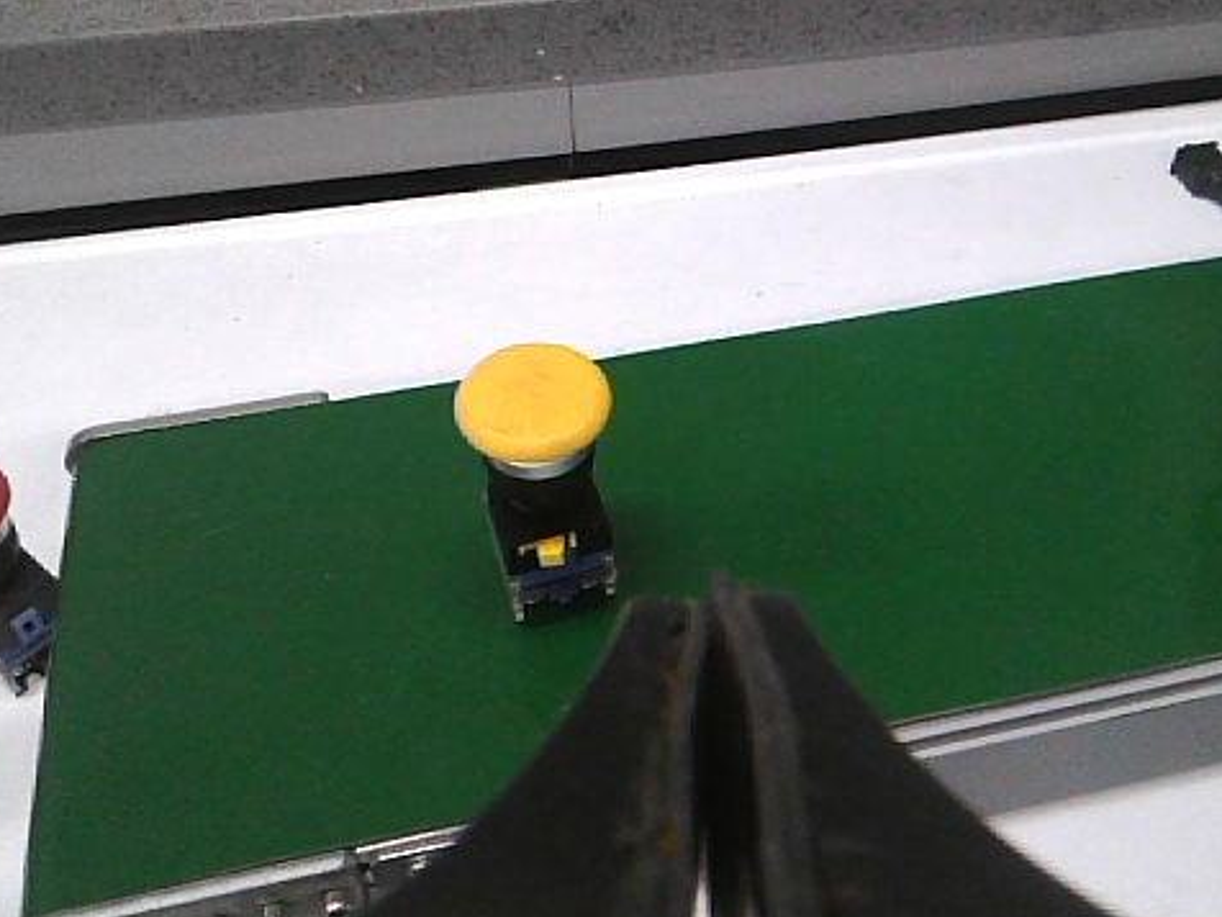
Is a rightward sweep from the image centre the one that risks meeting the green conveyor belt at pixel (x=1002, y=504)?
Yes.
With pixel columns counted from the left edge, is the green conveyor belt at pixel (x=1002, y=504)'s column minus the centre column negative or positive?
Positive.
